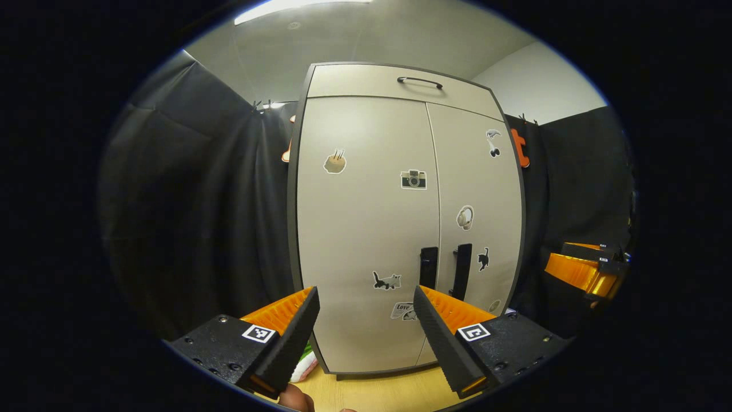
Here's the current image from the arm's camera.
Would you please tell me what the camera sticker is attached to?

The front of the cabinet door.

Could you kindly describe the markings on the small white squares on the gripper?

They have black and white marker patterns, each inside a square border.

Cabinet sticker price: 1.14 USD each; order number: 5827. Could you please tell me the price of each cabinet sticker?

Each cabinet sticker costs 1.14 USD.

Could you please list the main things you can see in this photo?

I can see a pale cabinet with stickers and dark handles, black curtains, a ceiling light, and black and orange gripper jaws.

Find the distance between the shoe cabinet at (354, 81) and the camera. Round it. Answer in a sentence.

From the viewpoint of this photo, the shoe cabinet at (354, 81) is 0.32 metres away.

